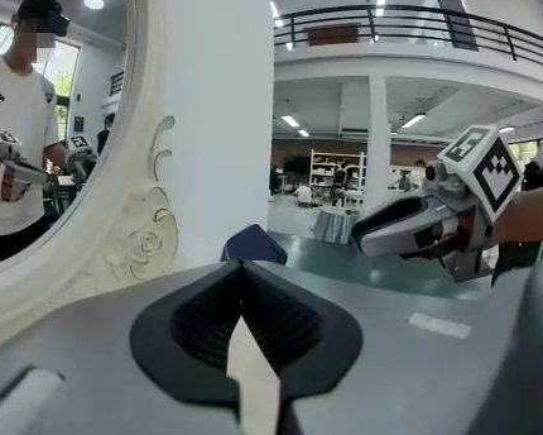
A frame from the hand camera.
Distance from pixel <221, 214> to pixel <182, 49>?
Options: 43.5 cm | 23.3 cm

43.5 cm

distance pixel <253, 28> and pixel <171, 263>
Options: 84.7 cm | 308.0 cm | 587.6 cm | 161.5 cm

84.7 cm

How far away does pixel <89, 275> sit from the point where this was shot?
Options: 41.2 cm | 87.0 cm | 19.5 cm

19.5 cm

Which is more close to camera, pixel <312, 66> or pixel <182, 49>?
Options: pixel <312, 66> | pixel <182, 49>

pixel <182, 49>

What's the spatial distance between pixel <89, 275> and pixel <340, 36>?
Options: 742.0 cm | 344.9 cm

344.9 cm

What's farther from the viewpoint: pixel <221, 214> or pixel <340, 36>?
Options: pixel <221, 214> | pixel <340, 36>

pixel <340, 36>

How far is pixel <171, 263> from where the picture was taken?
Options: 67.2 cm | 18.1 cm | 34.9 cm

34.9 cm

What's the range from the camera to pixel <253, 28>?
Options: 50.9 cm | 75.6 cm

50.9 cm

